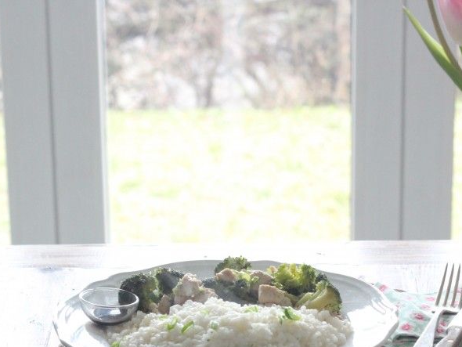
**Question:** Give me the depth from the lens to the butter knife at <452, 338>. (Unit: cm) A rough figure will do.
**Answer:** The butter knife at <452, 338> sits about 120 cm away.

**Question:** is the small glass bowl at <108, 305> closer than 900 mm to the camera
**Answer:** No.

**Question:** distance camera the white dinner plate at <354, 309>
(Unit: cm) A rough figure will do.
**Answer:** It's 125 cm away.

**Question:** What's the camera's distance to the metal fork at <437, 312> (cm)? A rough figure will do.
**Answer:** It's about 127 cm away.

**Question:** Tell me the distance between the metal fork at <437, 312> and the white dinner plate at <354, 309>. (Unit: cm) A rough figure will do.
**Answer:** I'd say 8 cm.

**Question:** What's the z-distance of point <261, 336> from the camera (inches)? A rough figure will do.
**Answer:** Somewhere near 44 in.

